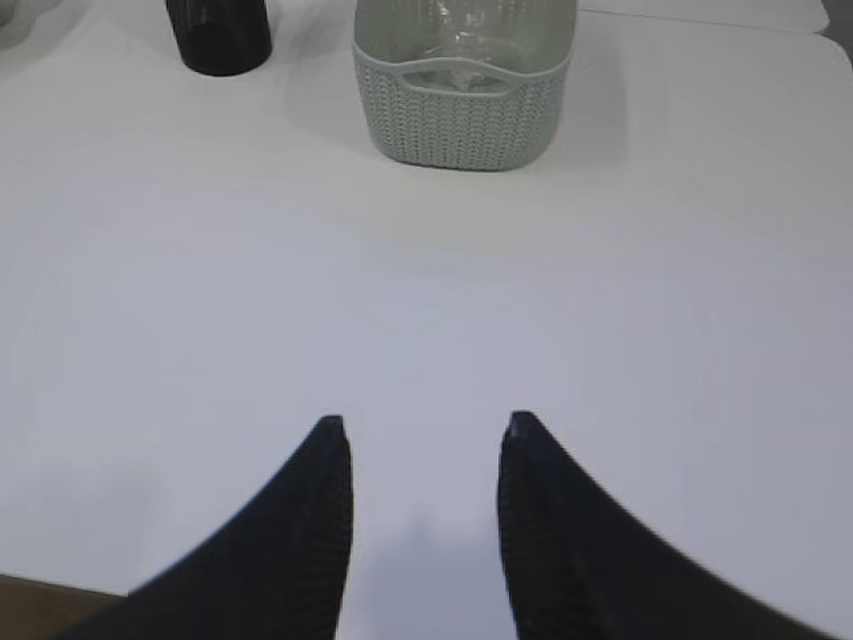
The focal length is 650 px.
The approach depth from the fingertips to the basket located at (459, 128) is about 14.2 inches.
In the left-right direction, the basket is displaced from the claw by 1.2 inches to the right.
